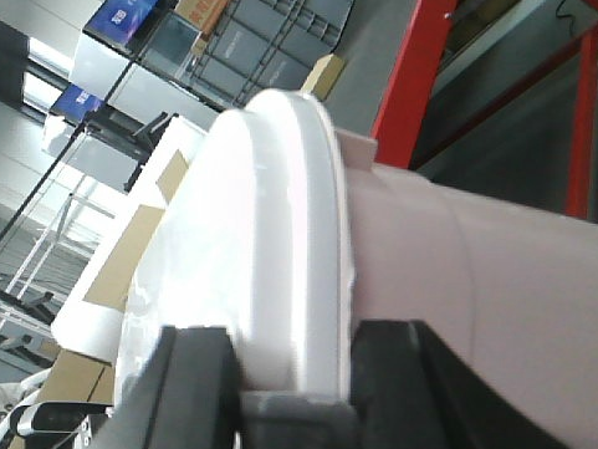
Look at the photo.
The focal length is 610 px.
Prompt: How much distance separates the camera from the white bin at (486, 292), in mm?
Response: 141

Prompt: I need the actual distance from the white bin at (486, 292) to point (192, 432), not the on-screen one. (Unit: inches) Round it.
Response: 3

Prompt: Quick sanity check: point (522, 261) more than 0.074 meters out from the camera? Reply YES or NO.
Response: YES

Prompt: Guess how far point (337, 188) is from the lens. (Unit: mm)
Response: 127

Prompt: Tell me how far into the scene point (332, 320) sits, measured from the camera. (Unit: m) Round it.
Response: 0.11

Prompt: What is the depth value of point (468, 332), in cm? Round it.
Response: 14

